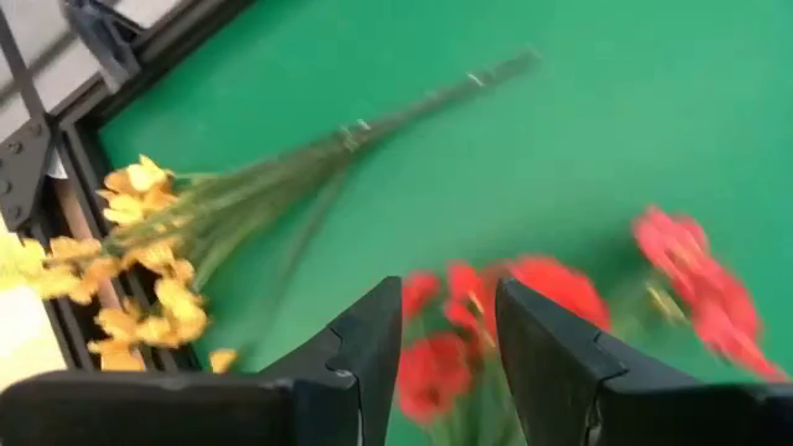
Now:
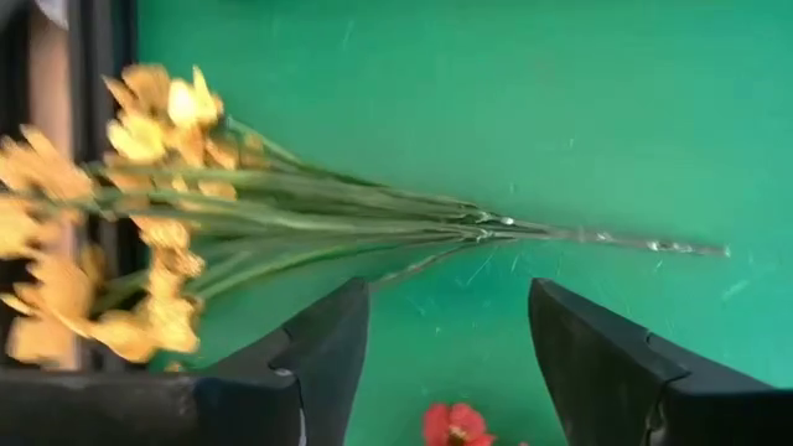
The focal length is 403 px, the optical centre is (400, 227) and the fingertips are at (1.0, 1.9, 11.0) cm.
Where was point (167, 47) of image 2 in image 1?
[128, 155]
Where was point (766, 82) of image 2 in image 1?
out of view
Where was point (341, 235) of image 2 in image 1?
[264, 196]
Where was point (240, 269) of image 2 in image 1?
[217, 257]
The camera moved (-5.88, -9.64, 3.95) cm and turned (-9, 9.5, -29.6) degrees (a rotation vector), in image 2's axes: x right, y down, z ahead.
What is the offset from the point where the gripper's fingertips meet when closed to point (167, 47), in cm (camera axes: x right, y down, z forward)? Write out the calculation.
Match in image 1: (128, 155)
Lens distortion: small
With the camera's turn undone = (128, 155) rotated by (9, -9.5, 29.6) degrees = (103, -99)
Parallax in y = -99 - 47 = -146 px
Pixels from centre = -99 - 227 = -326 px
Depth = (focal length * move down - pixels from centre * move ahead) / parallax = (403 * (-9.64) - (-326) * 3.95) / (-146) = (-3884.92 - (-1287.7)) / (-146) = -2597.22 / (-146) = 17.8 cm
Right of the camera: about -10.5 cm
Down from the camera: about -8.0 cm
From the fingertips = (right, down, depth) - fingertips = (-10.5, -8.0, 17.8) - (1.0, 1.9, 11.0) = (-11.5, -9.9, 6.8) cm
Between the fingers? no
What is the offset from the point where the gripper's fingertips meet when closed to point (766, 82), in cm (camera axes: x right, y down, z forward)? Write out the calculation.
Match in image 1: out of view, so can't triangulate
Depth: about 17.0 cm
Right of the camera: about 15.6 cm
Down from the camera: about -6.2 cm
From the fingertips = (right, down, depth) - fingertips = (15.6, -6.2, 17.0) - (1.0, 1.9, 11.0) = (14.6, -8.1, 6.0) cm
Between the fingers? no
